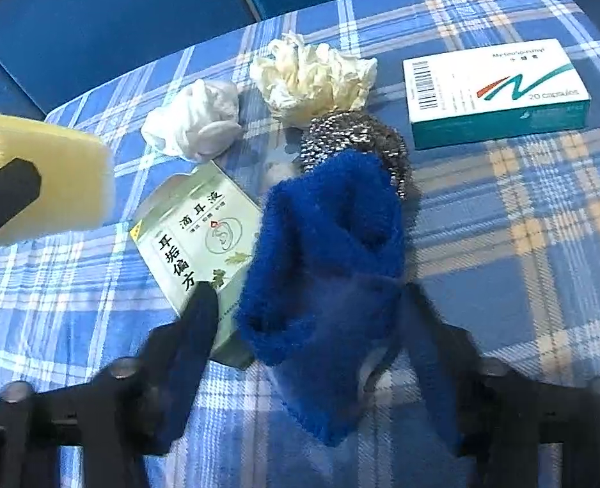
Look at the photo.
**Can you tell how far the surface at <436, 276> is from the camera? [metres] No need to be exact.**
About 0.15 m

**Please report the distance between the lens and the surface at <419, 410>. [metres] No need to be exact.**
About 0.13 m

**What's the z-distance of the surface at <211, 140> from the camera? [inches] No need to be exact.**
About 8 in

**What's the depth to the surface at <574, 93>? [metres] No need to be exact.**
About 0.14 m

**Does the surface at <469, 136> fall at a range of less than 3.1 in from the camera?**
No

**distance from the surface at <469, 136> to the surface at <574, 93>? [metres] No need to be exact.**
About 0.06 m

